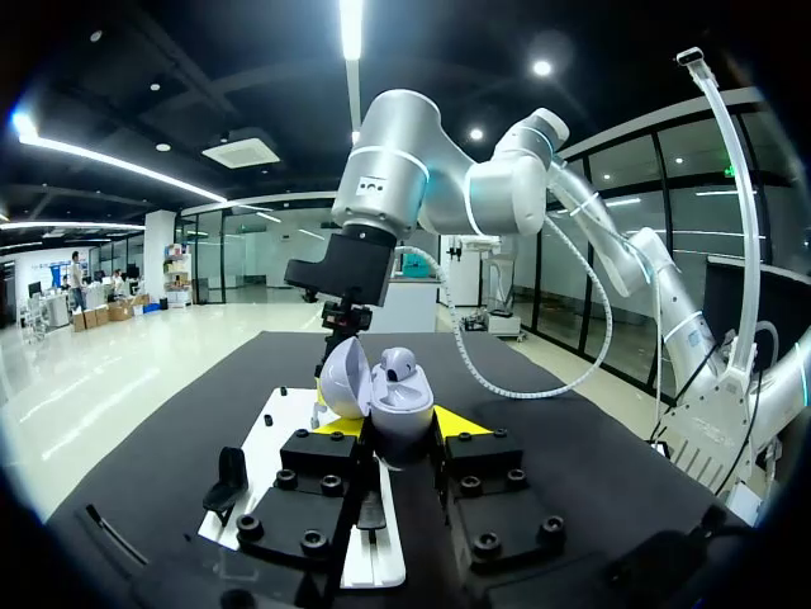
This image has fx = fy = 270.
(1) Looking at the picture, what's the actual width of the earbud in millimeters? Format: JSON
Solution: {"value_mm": 15}
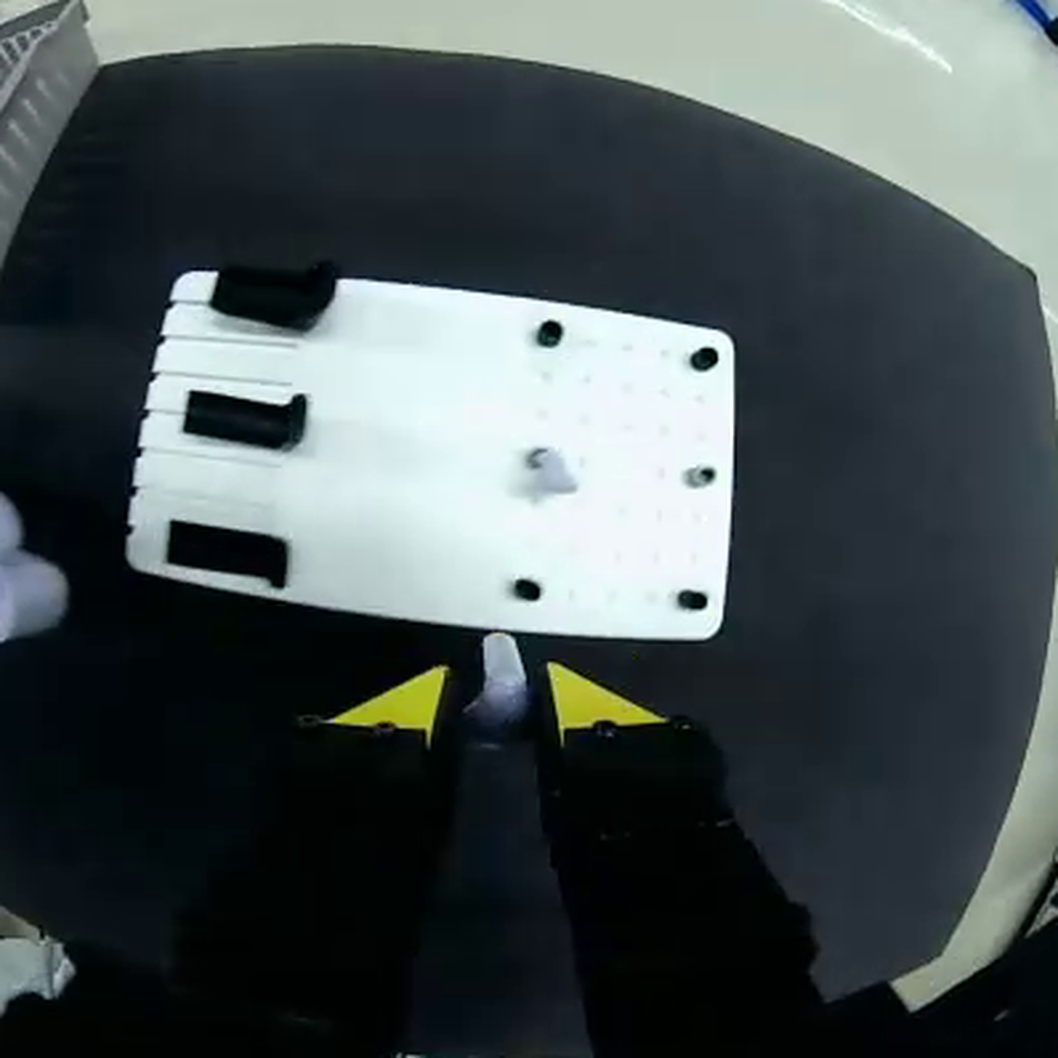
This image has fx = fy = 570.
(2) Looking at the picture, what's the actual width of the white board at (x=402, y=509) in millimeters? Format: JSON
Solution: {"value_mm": 156}
